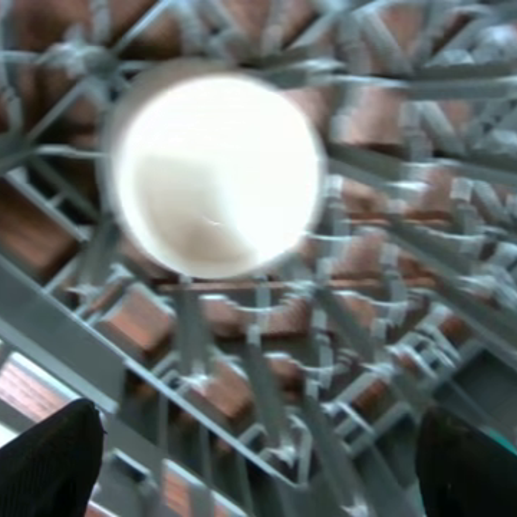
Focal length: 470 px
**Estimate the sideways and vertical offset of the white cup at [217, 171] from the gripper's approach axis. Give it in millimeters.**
11 mm to the left, then 39 mm up.

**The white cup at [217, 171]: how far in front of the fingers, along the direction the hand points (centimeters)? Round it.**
5 cm.

